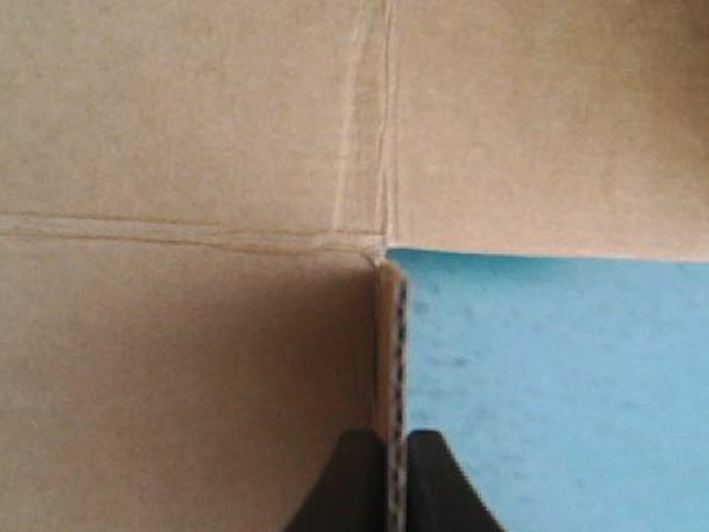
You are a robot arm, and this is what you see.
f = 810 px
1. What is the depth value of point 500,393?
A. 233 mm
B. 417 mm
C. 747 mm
A
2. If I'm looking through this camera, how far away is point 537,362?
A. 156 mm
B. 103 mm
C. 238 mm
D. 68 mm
C
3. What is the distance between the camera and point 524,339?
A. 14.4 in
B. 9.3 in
B
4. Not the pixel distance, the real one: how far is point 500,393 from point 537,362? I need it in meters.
0.016 m
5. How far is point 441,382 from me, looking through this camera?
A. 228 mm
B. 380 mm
A
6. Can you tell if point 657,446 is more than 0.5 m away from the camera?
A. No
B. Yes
A
